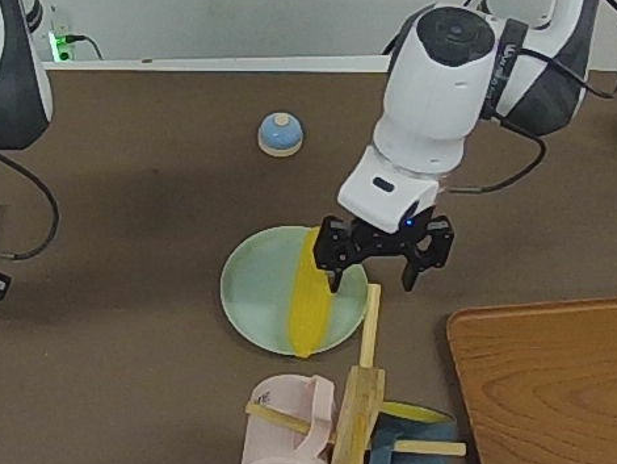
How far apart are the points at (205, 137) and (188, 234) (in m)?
0.174
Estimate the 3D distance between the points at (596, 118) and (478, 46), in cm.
59.6
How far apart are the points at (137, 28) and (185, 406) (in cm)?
125.6
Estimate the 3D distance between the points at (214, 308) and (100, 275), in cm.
15.4
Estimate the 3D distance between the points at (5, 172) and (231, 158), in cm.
31.4
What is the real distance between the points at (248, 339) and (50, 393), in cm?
23.9
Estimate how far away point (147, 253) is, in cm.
104.8
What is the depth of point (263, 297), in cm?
101.1
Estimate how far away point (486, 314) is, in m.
0.991
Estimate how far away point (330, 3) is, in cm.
192.8
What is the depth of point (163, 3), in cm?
190.8
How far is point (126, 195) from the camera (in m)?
1.103
